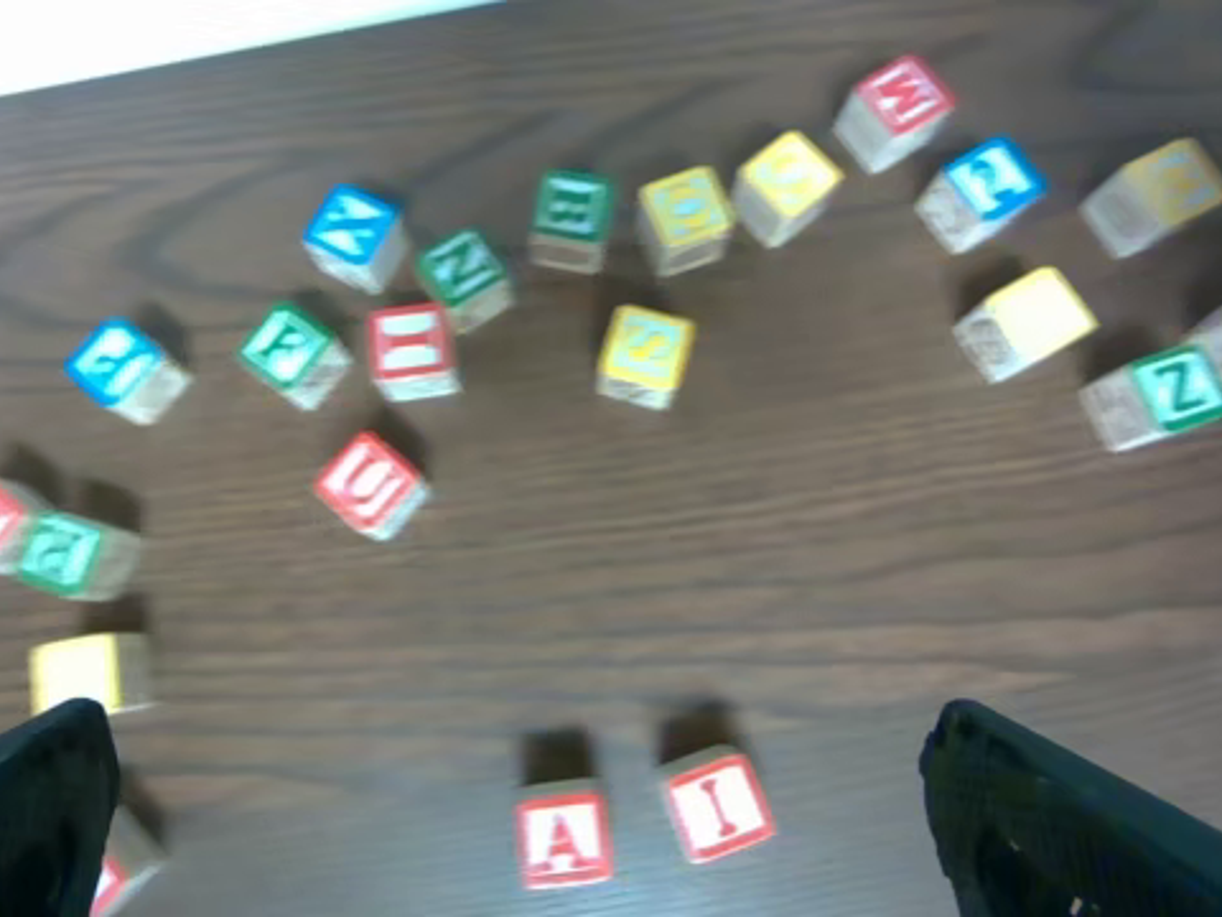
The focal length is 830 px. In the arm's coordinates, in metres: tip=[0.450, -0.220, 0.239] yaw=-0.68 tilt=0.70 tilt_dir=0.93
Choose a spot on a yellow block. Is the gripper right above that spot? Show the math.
Yellow block: at (650, 334)
Spot straight below the gripper: (528, 690)
Error right in the image: about 0.047 m
Error up in the image: about 0.137 m
Image right, in the arm's axes = (cos(yaw), sin(yaw)) = (cos(-0.68), sin(-0.68)) = (0.778, -0.629)
Image up, in the arm's axes = (-sin(yaw), cos(yaw)) = (0.629, 0.778)
Move = error right * image right + error up * image up = 0.047 * (0.778, -0.629) + 0.137 * (0.629, 0.778) = (0.123, 0.077) m
Goal = tip + move = (0.450, -0.220) + (0.123, 0.077) = (0.573, -0.143) m
Distance to move = sqrt(0.123^2 + 0.077^2) = 0.145 m
Lined up (within 0.02 m)? 0.145 >= 0.02, so no
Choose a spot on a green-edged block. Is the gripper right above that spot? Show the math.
Green-edged block: at (1177, 380)
Spot straight below the gripper: (528, 690)
Error right in the image: about 0.247 m
Error up in the image: about 0.117 m
Image right, in the arm's axes = (cos(yaw), sin(yaw)) = (cos(-0.68), sin(-0.68)) = (0.778, -0.629)
Image up, in the arm's axes = (-sin(yaw), cos(yaw)) = (0.629, 0.778)
Move = error right * image right + error up * image up = 0.247 * (0.778, -0.629) + 0.117 * (0.629, 0.778) = (0.266, -0.064) m
Goal = tip + move = (0.450, -0.220) + (0.266, -0.064) = (0.716, -0.284) m
Distance to move = sqrt(0.266^2 + (-0.064)^2) = 0.274 m
Lined up (within 0.02 m)? 0.274 >= 0.02, so no
